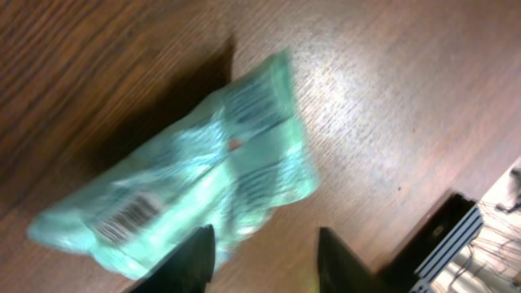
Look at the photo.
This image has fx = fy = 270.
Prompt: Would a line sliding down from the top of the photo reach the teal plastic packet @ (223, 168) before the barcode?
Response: yes

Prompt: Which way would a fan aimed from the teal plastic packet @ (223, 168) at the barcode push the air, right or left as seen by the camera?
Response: left

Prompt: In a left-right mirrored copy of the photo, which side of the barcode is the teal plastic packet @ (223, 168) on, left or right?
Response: left

